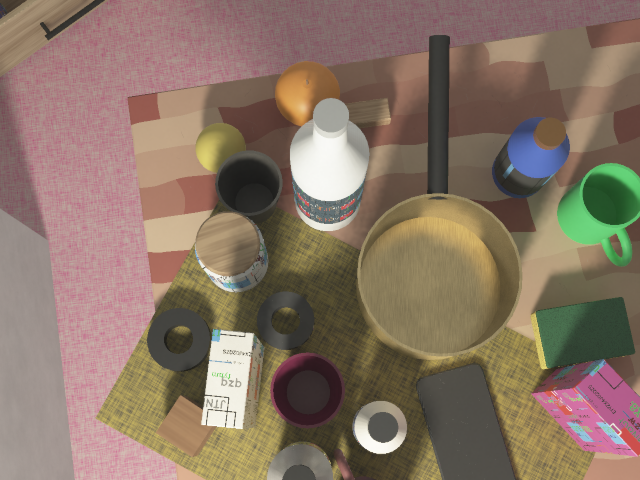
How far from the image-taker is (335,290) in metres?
1.060

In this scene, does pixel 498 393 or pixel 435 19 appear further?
pixel 435 19

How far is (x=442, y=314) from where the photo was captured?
1051 mm

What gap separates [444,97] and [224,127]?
24.5 centimetres

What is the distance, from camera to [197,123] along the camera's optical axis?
1.097 metres

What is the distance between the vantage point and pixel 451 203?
1.005 metres

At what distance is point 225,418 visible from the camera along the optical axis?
0.859 m

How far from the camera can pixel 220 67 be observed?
6.097ft

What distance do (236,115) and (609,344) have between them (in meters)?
0.492

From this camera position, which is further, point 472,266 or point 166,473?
point 166,473

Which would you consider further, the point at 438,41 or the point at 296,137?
the point at 438,41

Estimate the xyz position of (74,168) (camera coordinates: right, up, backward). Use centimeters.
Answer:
(-47.5, 13.8, -181.9)

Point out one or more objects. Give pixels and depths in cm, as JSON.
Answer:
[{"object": "block", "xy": [369, 113], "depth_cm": 107.7}]

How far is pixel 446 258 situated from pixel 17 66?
114.6cm

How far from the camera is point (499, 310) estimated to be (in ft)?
3.395

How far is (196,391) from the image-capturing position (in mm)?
1039

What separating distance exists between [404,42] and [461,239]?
0.892 m

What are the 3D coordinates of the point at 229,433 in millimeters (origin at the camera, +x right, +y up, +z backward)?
(-99, -212, -1030)
